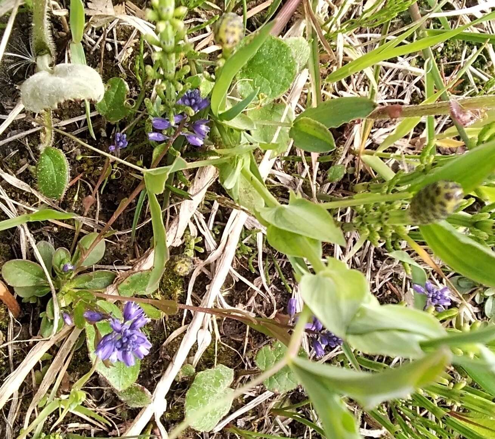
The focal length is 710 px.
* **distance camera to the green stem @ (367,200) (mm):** 180
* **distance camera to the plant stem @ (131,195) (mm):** 211
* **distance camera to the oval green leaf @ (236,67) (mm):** 170
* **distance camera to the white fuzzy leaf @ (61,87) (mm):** 180
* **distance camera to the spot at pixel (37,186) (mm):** 215
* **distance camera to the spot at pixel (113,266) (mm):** 231
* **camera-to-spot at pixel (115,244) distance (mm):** 233
